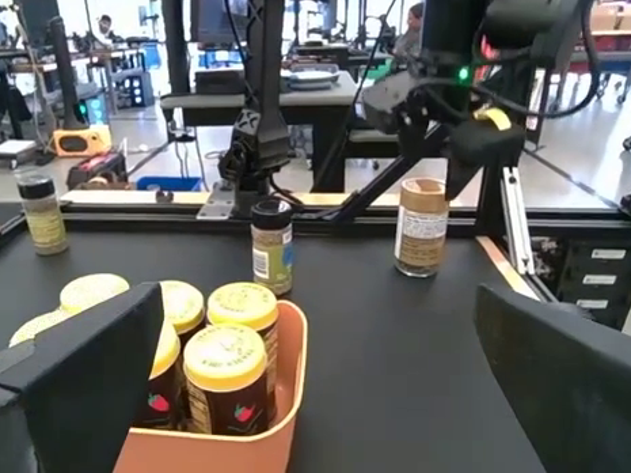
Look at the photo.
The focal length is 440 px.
Which direction, right or left, would a camera pan that heads toward the tan-lidded spice jar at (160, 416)? left
Which way, left or right, should you tell someone standing behind the camera and facing the same way to turn so the tan-lidded spice jar is straight ahead? left
